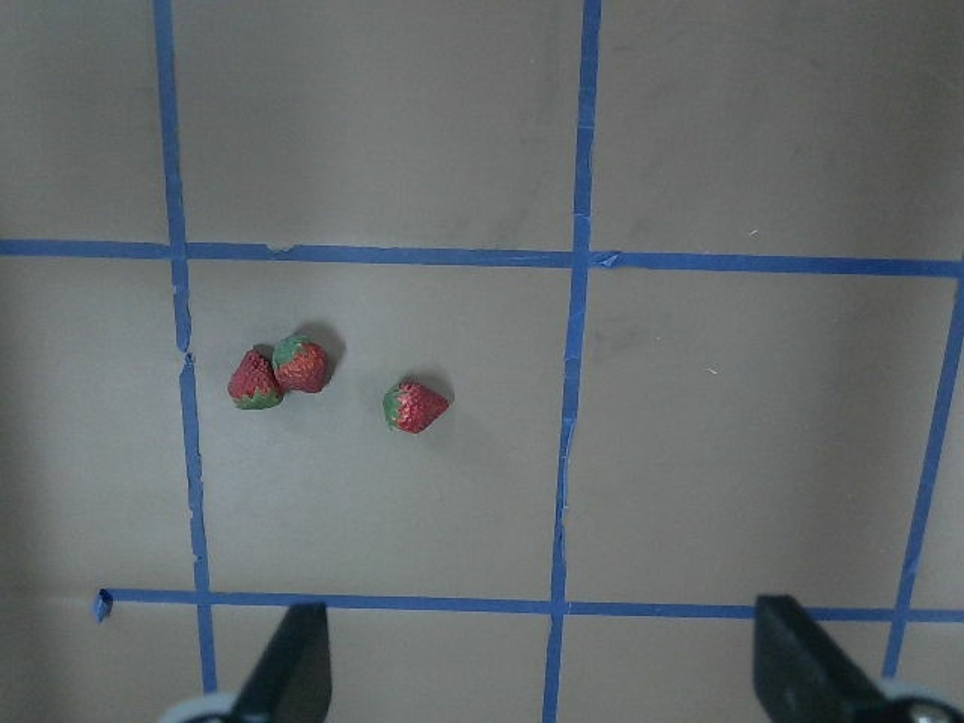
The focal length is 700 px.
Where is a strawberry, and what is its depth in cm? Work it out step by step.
Location: (252, 387)
Edge pixels: (242, 362), (264, 408)
Apparent span = sqrt((264 - 242)**2 + (408 - 362)**2) = 51 px
Physical span ~ 3.1 cm
Distance = focal length * physical span / apparent span = 700 * 3.1 / 51 = 42.5 cm
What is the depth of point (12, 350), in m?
0.436
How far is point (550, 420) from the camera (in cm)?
44.5
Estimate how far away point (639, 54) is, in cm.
39.2
